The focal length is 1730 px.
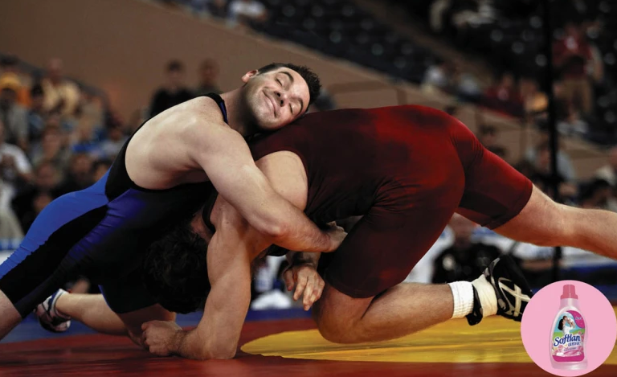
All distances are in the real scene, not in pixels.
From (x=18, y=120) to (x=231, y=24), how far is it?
269 inches

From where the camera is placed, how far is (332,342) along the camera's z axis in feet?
19.3

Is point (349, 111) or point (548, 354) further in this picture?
point (349, 111)

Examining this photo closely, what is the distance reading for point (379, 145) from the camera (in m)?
5.02

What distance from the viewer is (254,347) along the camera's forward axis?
19.3ft

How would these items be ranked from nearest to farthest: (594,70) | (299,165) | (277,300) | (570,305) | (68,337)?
(570,305)
(299,165)
(68,337)
(277,300)
(594,70)

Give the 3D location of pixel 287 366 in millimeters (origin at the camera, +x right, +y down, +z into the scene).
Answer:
(-56, 470, 4585)

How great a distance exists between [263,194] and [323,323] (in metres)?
0.72

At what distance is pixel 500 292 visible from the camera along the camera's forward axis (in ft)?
17.6

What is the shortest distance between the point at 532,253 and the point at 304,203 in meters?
6.22

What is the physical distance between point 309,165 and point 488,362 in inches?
36.3

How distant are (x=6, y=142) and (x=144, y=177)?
7.62 meters

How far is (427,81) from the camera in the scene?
20036 millimetres

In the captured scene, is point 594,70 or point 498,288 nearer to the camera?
point 498,288

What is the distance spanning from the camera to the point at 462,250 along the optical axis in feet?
31.6

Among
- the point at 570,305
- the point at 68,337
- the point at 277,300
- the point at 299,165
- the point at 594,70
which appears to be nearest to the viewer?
the point at 570,305

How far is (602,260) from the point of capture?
11.3 metres

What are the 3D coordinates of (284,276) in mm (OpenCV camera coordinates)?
(-71, 261, 5171)

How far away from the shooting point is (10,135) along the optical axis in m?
12.9

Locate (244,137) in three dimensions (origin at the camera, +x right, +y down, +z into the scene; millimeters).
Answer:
(-205, -165, 5562)

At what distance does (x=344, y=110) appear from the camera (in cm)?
531

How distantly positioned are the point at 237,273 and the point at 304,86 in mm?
810
